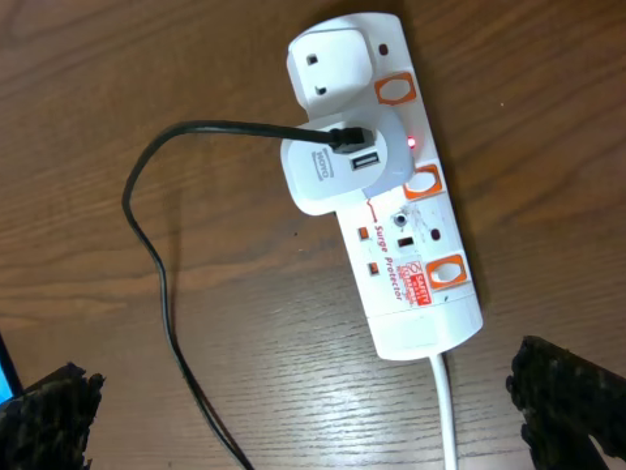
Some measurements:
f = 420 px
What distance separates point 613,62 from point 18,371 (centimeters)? 51.8 centimetres
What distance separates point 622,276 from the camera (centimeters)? 25.0 centimetres
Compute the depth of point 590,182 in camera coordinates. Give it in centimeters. 24.7 centimetres
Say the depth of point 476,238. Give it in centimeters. 26.6 centimetres
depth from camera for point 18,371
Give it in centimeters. 38.4 centimetres
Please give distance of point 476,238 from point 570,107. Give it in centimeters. 8.8 centimetres
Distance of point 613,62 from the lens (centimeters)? 23.6 centimetres
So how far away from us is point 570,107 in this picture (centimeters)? 24.4 centimetres
